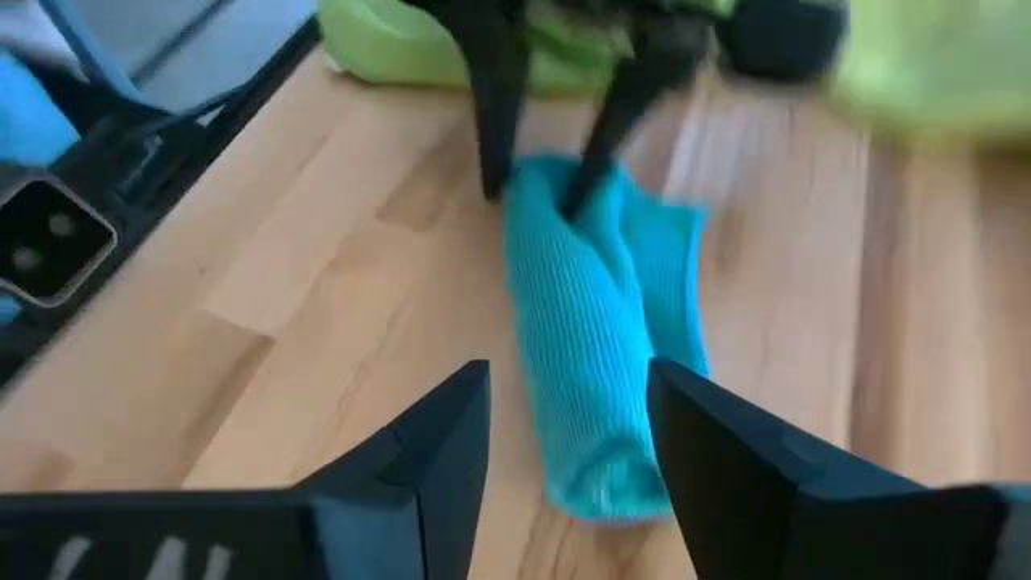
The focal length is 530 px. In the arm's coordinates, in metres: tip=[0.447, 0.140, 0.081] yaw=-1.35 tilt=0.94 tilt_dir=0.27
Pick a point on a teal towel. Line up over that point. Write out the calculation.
Teal towel: at (600, 271)
Where the gripper would land: (567, 452)
Error right in the image ≈ 0.014 m
Error up in the image ≈ 0.062 m
Image right, in the arm's axes = (cos(yaw), sin(yaw)) = (cos(-1.35), sin(-1.35)) = (0.219, -0.976)
Image up, in the arm's axes = (-sin(yaw), cos(yaw)) = (0.976, 0.219)
Move = error right × image right + error up × image up = 0.014 × (0.219, -0.976) + 0.062 × (0.976, 0.219) = (0.064, 0.000) m
Goal = tip + move = (0.447, 0.140) + (0.064, 0.000) = (0.511, 0.140) m
Length of the move = √(0.064² + 0.000²) = 0.064 m
Lined up already (within 0.02 m)? 0.064 ≥ 0.02, so no
